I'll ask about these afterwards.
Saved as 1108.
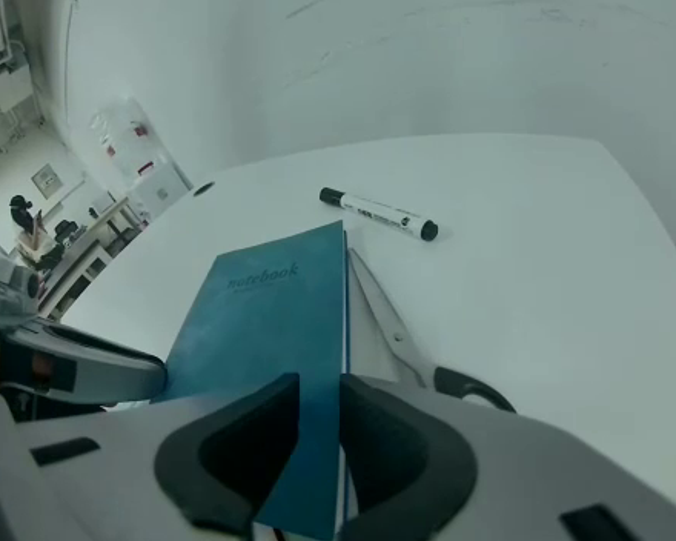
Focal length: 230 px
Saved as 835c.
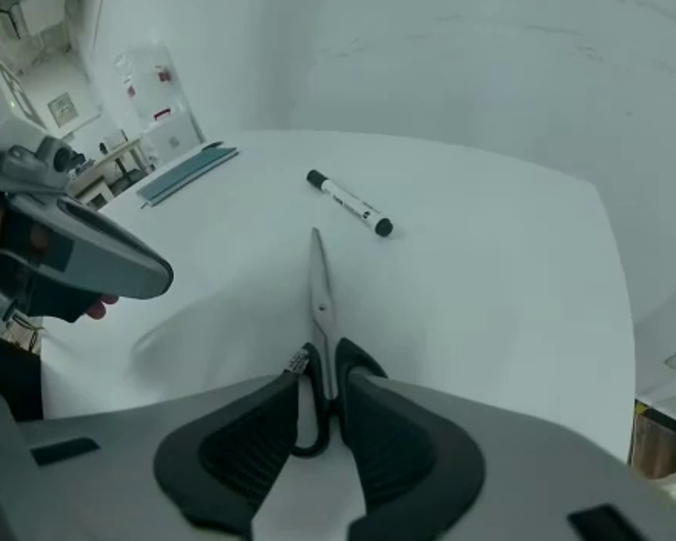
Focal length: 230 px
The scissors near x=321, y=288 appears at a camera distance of 16.7 centimetres.
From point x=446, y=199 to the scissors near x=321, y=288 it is 16.2 centimetres.
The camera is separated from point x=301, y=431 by 12.1 centimetres.
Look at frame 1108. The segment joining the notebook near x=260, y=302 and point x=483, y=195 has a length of 21.7 centimetres.
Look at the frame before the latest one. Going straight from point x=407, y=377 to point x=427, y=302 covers 5.0 centimetres.
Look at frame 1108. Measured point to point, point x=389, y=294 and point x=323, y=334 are 5.2 centimetres apart.
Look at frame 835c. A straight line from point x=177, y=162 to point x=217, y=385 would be 63.1 centimetres long.
